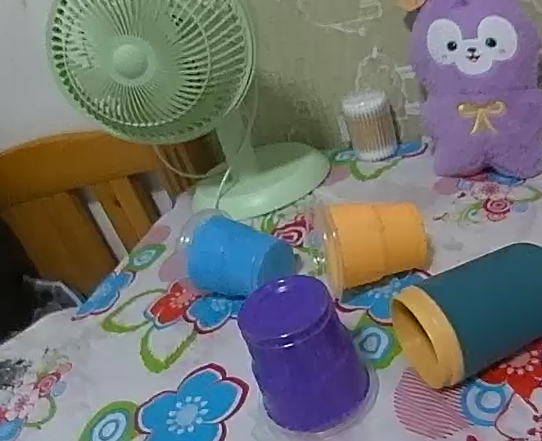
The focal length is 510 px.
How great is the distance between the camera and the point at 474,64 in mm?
452

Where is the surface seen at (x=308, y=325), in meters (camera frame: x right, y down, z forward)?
(0.019, 0.054, 0.254)

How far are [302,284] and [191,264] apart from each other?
15.8 cm

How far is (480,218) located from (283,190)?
22.3 cm

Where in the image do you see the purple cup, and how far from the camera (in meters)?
(304, 361), 0.260 meters

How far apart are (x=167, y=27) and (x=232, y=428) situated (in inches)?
13.62

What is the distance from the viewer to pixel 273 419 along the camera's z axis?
0.304 meters

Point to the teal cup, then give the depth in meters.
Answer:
(490, 312), 0.264 meters

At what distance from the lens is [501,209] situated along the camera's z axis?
43.5 centimetres

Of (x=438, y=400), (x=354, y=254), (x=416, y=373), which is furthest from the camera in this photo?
(x=354, y=254)

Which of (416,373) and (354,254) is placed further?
(354,254)

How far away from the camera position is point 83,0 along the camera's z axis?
443 millimetres

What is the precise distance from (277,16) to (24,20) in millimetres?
443

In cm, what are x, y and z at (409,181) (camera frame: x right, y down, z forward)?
(14.7, -4.6, 52.9)

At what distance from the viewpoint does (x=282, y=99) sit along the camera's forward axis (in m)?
0.664

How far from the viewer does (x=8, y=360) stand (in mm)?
659

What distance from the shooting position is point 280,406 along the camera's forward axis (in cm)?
27.6

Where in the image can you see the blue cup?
[234, 259]

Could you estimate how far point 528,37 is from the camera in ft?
1.438

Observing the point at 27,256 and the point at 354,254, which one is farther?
the point at 27,256

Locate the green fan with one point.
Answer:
(155, 50)
